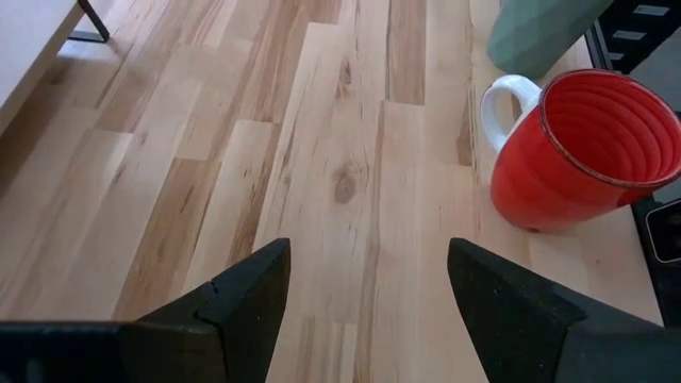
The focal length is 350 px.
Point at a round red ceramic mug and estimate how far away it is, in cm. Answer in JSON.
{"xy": [590, 148], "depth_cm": 25.7}
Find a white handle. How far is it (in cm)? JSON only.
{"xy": [512, 83], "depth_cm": 24.0}
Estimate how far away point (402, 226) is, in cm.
28.4
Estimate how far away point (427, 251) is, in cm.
27.5
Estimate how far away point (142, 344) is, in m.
0.038
